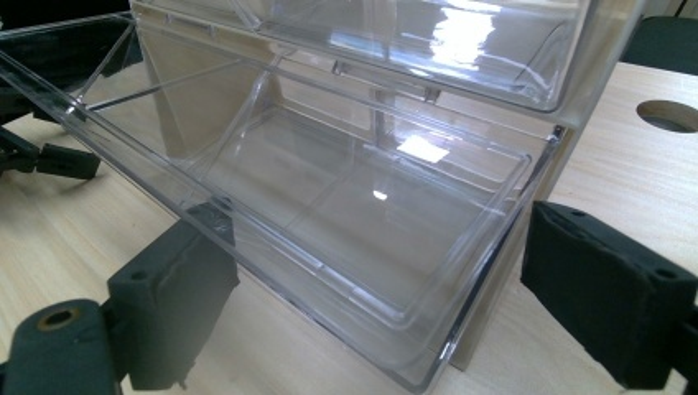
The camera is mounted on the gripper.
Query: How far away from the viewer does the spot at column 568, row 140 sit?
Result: It's 110 millimeters away.
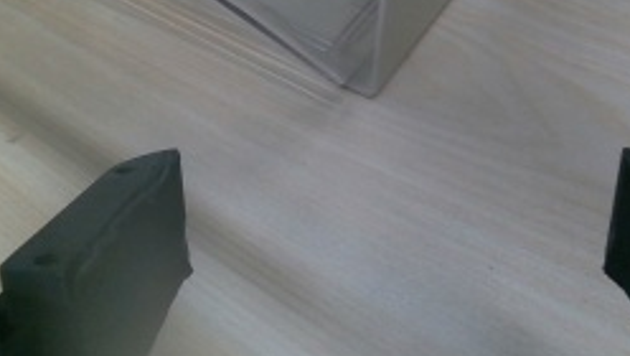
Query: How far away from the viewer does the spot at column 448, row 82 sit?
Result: It's 179 millimeters away.
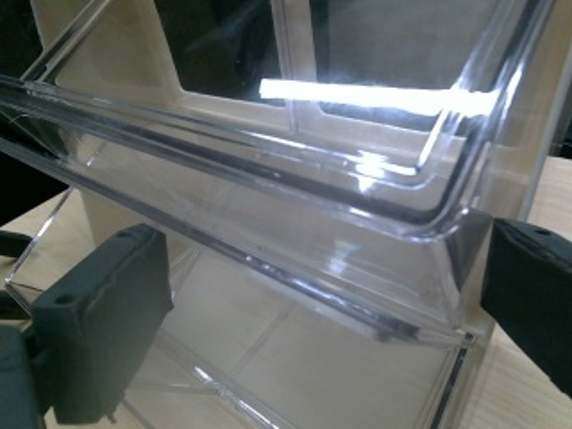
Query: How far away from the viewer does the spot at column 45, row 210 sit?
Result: It's 469 millimeters away.
